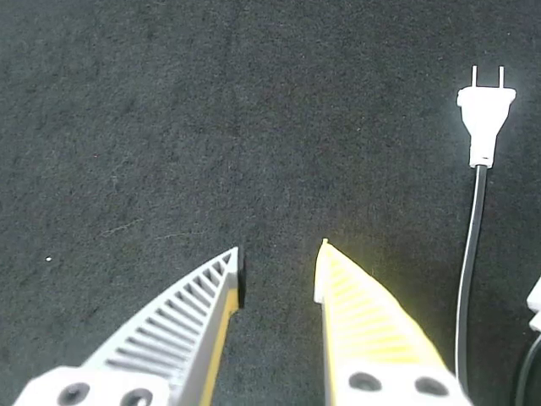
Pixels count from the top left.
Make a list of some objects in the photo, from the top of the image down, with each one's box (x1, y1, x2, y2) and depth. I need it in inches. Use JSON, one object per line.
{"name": "white plastic object", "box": [457, 65, 516, 168], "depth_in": 7.4}
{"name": "white plastic object", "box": [527, 278, 541, 332], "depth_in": 6.0}

